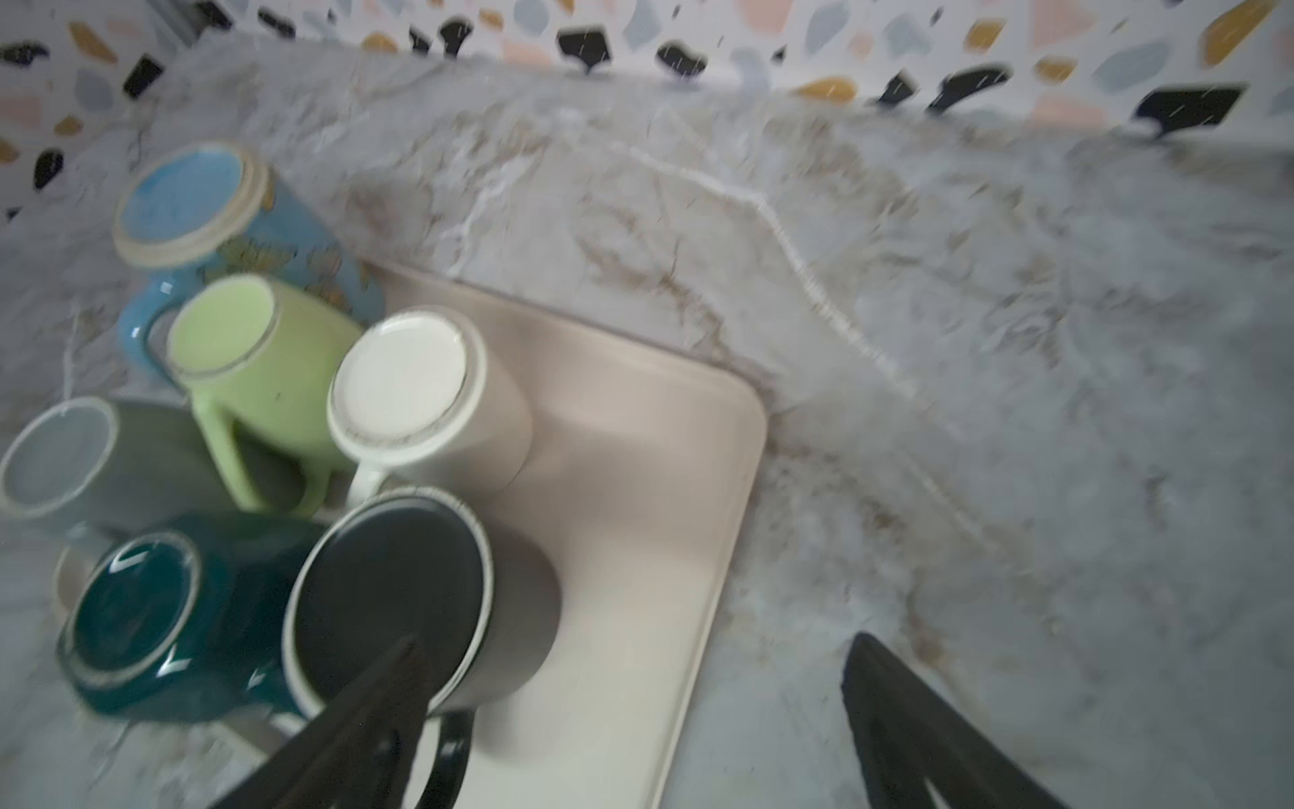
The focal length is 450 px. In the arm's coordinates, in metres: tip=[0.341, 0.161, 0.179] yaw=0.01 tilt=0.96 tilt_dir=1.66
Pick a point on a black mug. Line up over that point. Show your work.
Black mug: at (391, 574)
Spot straight below the gripper: (674, 664)
Offset right in the image ≈ -0.103 m
Offset up in the image ≈ 0.027 m
Image right, in the arm's axes = (cos(yaw), sin(yaw)) = (cos(0.01), sin(0.01)) = (1.000, 0.010)
Image up, in the arm's axes = (-sin(yaw), cos(yaw)) = (-0.010, 1.000)
Move = offset right × image right + offset up × image up = -0.103 × (1.000, 0.010) + 0.027 × (-0.010, 1.000) = (-0.103, 0.026) m
Goal = tip + move = (0.341, 0.161) + (-0.103, 0.026) = (0.238, 0.187) m
Distance to move = √((-0.103)² + 0.026²) = 0.106 m
Lined up already (within 0.02 m)? 0.106 ≥ 0.02, so no
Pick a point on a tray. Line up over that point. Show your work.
Tray: at (631, 433)
Spot straight below the gripper: (674, 664)
Offset right in the image ≈ -0.024 m
Offset up in the image ≈ 0.118 m
Image right, in the arm's axes = (cos(yaw), sin(yaw)) = (cos(0.01), sin(0.01)) = (1.000, 0.010)
Image up, in the arm's axes = (-sin(yaw), cos(yaw)) = (-0.010, 1.000)
Move = offset right × image right + offset up × image up = -0.024 × (1.000, 0.010) + 0.118 × (-0.010, 1.000) = (-0.025, 0.118) m
Goal = tip + move = (0.341, 0.161) + (-0.025, 0.118) = (0.316, 0.279) m
Distance to move = √((-0.025)² + 0.118²) = 0.121 m
Lined up already (within 0.02 m)? 0.121 ≥ 0.02, so no
